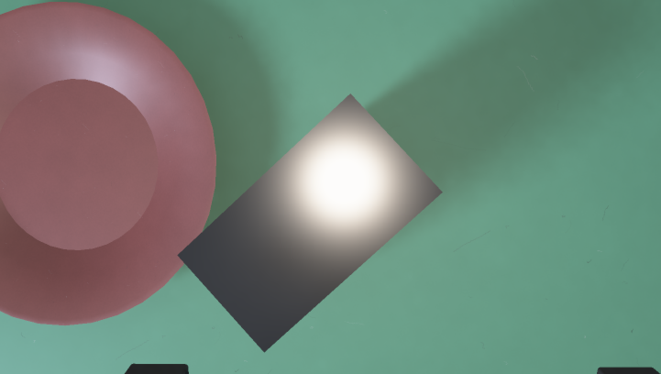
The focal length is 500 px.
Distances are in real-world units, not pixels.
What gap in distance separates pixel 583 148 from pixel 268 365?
0.189 metres

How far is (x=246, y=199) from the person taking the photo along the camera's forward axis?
0.179 metres

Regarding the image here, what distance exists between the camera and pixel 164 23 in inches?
10.03

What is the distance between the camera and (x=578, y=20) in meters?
0.246

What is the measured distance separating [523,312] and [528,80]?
0.372 ft

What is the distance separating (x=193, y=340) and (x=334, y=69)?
0.157 meters

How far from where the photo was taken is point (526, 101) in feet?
0.814

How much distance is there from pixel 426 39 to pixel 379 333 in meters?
0.148

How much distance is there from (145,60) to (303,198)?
0.121m

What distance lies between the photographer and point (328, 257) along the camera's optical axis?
17.9cm

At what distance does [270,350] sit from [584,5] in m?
0.229

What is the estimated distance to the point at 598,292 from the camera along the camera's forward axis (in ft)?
0.818

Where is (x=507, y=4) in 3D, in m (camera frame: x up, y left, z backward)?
(0.089, -0.086, -0.247)

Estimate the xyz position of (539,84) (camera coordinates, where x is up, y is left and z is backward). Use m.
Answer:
(0.050, -0.101, -0.248)

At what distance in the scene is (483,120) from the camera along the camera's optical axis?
249 mm

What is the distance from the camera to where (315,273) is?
17.9 centimetres

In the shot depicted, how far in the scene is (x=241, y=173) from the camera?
255 mm

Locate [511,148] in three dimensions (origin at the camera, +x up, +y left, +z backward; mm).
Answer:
(19, -88, -249)
